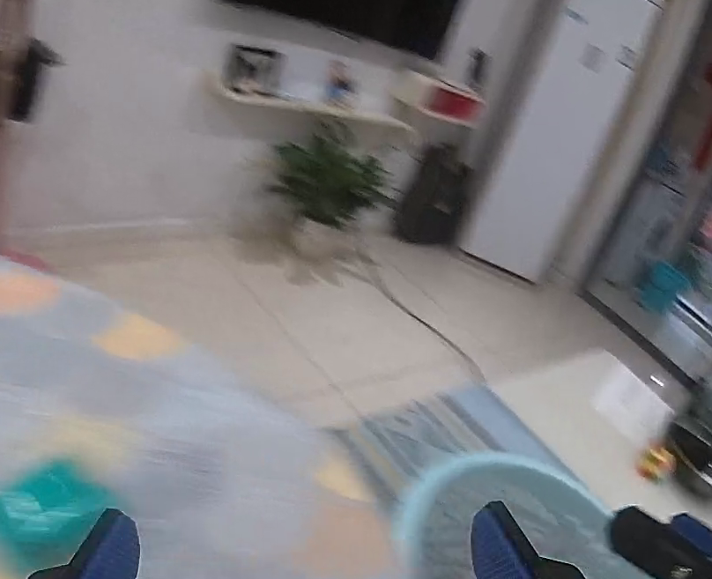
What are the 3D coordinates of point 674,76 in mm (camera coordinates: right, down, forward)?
(1785, -1259, 2506)

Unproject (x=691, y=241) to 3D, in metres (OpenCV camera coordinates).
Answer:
(2.765, -0.503, 3.875)

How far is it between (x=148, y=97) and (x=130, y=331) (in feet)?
5.27

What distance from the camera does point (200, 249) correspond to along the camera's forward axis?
1982 millimetres

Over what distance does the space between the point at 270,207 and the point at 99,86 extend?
0.90 m

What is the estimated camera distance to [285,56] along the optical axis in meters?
1.89

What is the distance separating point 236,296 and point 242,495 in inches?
62.89

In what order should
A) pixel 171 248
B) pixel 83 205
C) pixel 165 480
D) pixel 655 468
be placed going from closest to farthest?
pixel 165 480 < pixel 655 468 < pixel 83 205 < pixel 171 248

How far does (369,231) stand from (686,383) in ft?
6.58

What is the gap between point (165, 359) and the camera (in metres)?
0.30

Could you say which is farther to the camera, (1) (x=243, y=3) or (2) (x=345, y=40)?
(2) (x=345, y=40)

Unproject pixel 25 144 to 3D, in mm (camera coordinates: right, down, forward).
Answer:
(-1024, -504, 1456)

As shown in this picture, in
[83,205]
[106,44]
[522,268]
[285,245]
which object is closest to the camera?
[106,44]

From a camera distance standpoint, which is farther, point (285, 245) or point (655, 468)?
point (285, 245)

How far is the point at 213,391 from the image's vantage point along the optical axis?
0.29 metres

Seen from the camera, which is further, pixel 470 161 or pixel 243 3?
pixel 470 161

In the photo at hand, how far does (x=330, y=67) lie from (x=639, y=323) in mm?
2409

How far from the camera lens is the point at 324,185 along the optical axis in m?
2.01

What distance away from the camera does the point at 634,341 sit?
2.88 meters

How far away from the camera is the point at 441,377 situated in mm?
1813

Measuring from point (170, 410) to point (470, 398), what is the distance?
818mm

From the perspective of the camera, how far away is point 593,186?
2.84 meters

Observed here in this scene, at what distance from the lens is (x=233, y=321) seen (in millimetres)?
1670
